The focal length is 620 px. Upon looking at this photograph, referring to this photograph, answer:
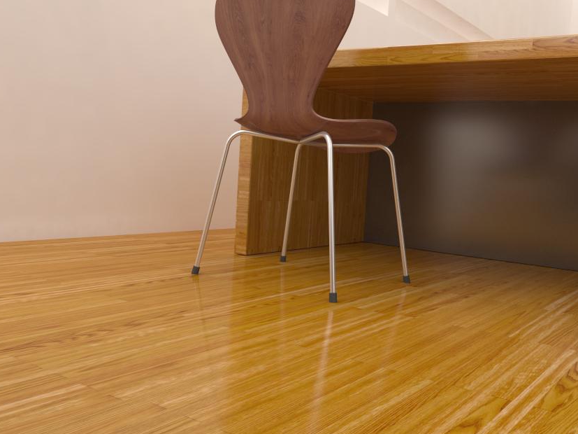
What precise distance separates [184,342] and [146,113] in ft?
4.90

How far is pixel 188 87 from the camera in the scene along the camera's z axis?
8.02 ft

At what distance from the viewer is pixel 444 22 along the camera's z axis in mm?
4734

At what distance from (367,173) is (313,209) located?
0.40 m

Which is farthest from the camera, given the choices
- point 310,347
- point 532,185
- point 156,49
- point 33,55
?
point 156,49

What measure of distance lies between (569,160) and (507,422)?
1536 millimetres

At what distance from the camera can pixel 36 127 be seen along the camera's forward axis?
1956 mm

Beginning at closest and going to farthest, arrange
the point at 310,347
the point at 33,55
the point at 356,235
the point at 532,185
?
1. the point at 310,347
2. the point at 33,55
3. the point at 532,185
4. the point at 356,235

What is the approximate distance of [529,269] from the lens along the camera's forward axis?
200cm

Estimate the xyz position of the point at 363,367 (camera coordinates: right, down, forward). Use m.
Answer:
(0.11, 0.22, 0.88)

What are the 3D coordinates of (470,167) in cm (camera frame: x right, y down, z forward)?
(66, -18, 222)

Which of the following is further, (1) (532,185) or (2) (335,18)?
(1) (532,185)

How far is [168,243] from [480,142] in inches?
45.2

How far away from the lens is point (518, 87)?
1807 mm

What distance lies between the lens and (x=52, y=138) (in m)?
2.00

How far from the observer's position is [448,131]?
2.27 metres

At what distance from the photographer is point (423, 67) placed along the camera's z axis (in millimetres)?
1598

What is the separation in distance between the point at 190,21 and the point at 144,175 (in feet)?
2.06

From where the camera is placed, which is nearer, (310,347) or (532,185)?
(310,347)

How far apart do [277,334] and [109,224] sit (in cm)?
133

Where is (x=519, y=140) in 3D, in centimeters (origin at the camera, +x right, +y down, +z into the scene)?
(80, -26, 211)

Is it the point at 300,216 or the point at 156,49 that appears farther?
the point at 156,49

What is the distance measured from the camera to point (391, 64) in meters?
1.60
